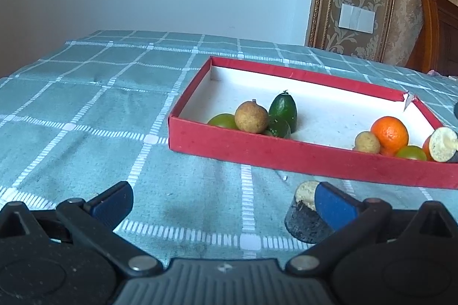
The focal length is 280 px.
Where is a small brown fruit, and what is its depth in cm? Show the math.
Position in the image: (251, 118)
Edge pixels: (234, 116), (268, 116)
Span in the image = 268 - 234 = 34 px
Actual span ≈ 2.6 cm
Depth = focal length · actual span / span in the image = 280 · 2.6 / 34 = 21.4 cm
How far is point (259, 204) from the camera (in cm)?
19.3
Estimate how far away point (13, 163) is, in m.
0.19
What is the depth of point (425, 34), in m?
0.96
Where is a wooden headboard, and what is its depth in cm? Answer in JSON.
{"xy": [453, 45], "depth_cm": 103.2}
